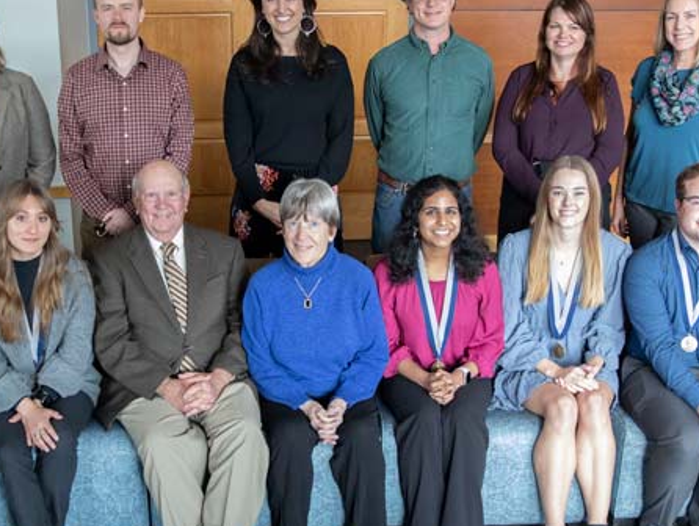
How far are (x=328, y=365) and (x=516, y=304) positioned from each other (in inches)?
27.7

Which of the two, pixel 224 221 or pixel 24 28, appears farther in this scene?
pixel 224 221

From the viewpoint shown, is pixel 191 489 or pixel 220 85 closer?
pixel 191 489

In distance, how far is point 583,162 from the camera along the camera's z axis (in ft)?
11.3

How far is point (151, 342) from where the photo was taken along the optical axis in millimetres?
3360

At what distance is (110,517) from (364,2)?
154 inches

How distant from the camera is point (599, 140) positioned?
3.99 m

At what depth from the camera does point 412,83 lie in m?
4.08

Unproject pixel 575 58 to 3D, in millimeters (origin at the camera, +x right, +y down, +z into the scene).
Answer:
(858, -775, 4003)

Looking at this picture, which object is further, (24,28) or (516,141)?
(24,28)

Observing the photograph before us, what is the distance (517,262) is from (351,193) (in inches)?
121

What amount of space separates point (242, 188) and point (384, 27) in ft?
8.35

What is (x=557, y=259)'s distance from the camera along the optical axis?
354cm

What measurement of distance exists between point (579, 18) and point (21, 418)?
2498 millimetres

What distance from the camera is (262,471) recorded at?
3141 millimetres

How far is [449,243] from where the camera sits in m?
3.46

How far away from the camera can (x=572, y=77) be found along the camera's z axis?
159 inches

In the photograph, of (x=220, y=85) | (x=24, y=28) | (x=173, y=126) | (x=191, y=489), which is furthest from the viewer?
(x=220, y=85)

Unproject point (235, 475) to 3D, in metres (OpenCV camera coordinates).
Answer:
(-0.36, 0.67, 3.06)

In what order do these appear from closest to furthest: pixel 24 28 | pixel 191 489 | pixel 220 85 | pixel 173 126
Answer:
pixel 191 489
pixel 173 126
pixel 24 28
pixel 220 85

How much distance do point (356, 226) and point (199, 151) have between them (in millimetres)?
1155

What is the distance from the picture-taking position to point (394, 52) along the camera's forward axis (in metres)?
4.16

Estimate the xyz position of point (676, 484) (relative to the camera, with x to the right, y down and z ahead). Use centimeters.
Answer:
(106, 73, 332)
